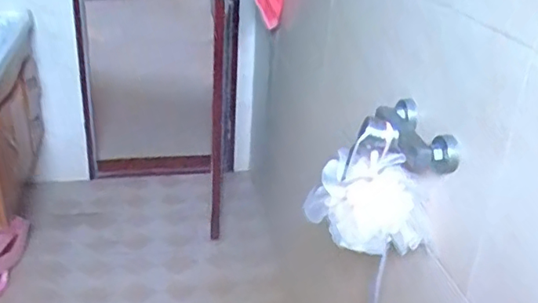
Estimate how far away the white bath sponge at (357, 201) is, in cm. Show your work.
Opposite edges: (303, 208), (422, 208)
Actual span ~ 20.6 cm
Apparent span = 422 - 303 = 119 px
Focal length ~ 570 px
Depth = focal length * actual span / apparent span = 570 * 20.6 / 119 = 98.7 cm
